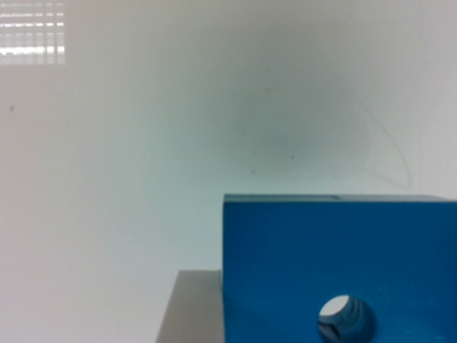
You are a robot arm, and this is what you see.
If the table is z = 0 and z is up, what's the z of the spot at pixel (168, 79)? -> 0.0 cm
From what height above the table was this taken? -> 23.1 cm
